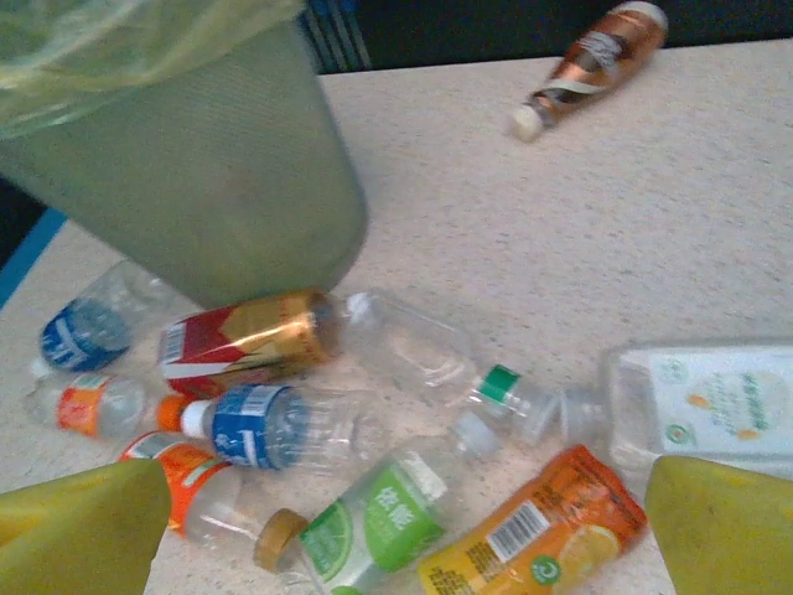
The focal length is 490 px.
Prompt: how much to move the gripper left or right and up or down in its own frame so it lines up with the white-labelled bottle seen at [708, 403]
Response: Right 7.0 in, down 4.1 in.

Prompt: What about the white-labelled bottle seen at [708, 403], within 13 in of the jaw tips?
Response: Yes.

